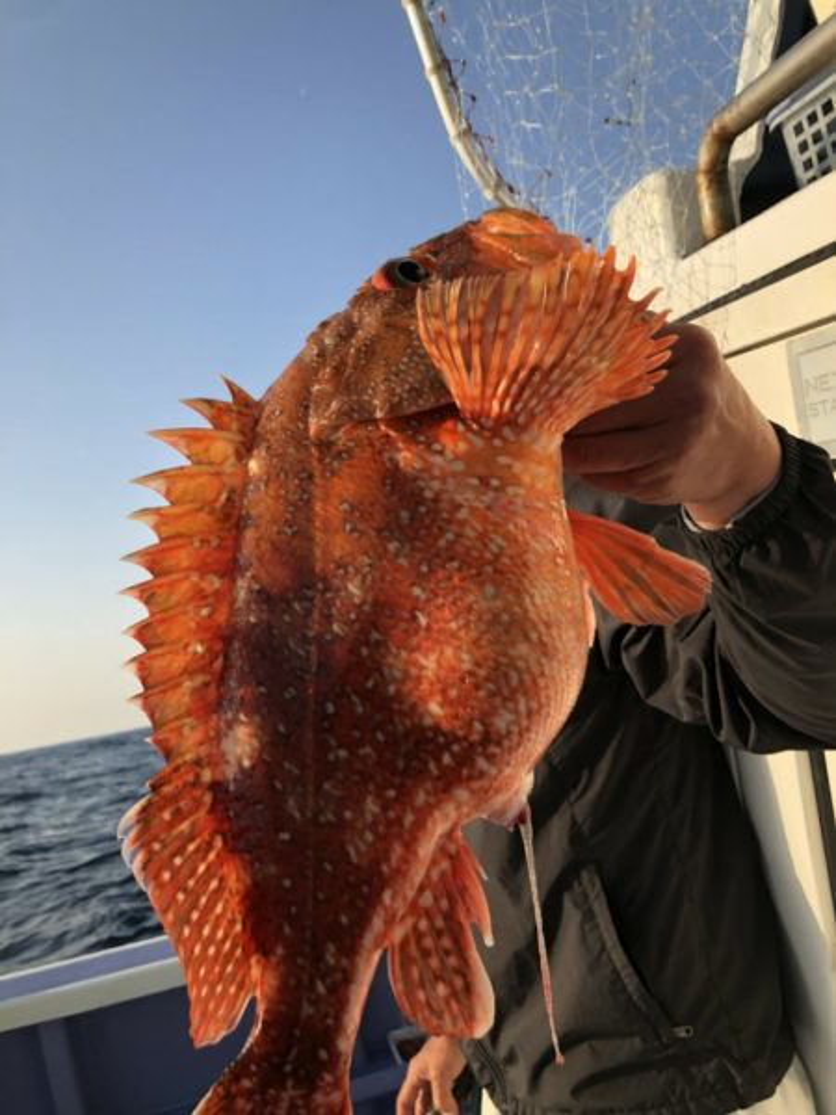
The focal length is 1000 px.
<question>the depth at the jacket cuff at (757, 511)?</question>
<answer>55.3 centimeters</answer>
